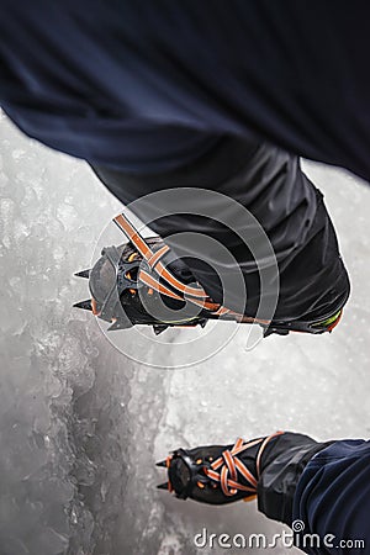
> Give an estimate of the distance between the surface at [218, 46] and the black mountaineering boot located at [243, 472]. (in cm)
96.2
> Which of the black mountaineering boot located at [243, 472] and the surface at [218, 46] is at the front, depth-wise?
surface at [218, 46]
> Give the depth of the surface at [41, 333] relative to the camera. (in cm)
164.8
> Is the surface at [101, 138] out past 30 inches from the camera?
Yes
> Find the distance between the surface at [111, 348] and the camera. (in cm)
179.3
